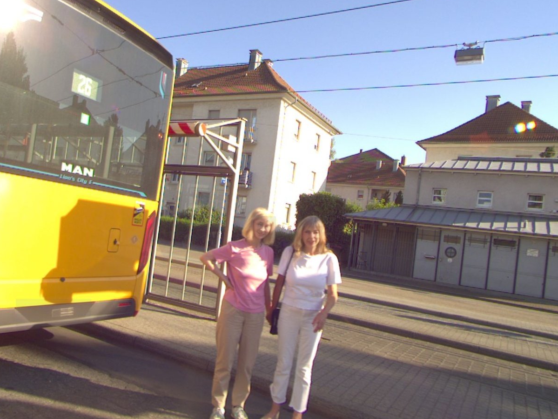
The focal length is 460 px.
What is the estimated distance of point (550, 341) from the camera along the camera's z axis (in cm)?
1042

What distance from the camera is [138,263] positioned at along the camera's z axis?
180 inches

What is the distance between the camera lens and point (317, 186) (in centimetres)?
3772

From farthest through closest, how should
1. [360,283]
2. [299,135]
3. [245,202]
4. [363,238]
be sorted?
[299,135]
[245,202]
[363,238]
[360,283]

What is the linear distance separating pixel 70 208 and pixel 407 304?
10482 millimetres

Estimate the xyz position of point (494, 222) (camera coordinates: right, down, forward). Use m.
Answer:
(9.43, 0.57, 21.50)

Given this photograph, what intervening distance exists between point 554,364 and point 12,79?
796 centimetres

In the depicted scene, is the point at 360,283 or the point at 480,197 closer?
the point at 360,283

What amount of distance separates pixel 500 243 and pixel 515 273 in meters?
1.32

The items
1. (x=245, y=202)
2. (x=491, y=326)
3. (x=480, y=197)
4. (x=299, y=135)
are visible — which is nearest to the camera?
(x=491, y=326)

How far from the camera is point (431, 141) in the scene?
39869 mm

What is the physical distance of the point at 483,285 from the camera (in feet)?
68.6

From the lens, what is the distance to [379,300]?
490 inches

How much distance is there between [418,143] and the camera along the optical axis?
40.2 m

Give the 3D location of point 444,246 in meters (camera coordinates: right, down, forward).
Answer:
(7.40, 1.63, 21.72)

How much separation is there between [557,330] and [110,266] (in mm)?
11687

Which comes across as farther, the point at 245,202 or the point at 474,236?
the point at 245,202

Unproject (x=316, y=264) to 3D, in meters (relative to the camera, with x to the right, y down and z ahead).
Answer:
(0.28, 0.41, 3.59)

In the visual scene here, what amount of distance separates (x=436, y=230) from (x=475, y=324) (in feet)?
35.9

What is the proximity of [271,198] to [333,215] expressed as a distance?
594cm

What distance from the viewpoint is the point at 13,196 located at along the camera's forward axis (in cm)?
327

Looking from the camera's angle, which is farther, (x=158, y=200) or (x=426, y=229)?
(x=426, y=229)

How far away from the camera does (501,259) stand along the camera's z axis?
20.7m
